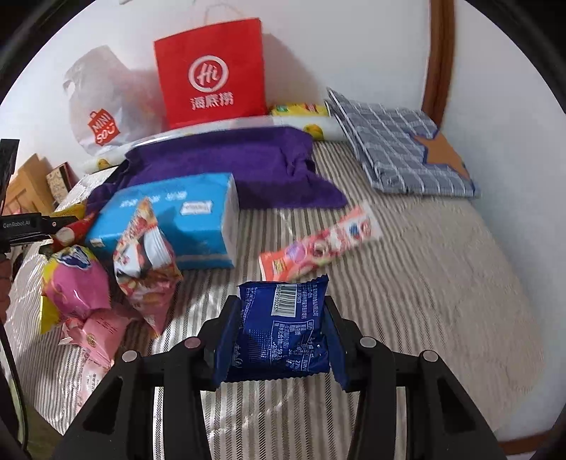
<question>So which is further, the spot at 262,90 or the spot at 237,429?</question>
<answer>spot at 262,90</answer>
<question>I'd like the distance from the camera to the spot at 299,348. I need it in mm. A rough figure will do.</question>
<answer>95</answer>
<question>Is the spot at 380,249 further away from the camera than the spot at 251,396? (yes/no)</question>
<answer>yes</answer>
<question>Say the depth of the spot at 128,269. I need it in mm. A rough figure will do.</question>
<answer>126</answer>
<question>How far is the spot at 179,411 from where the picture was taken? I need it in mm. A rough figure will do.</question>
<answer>44</answer>
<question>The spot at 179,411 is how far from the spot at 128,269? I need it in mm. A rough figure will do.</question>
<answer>117</answer>
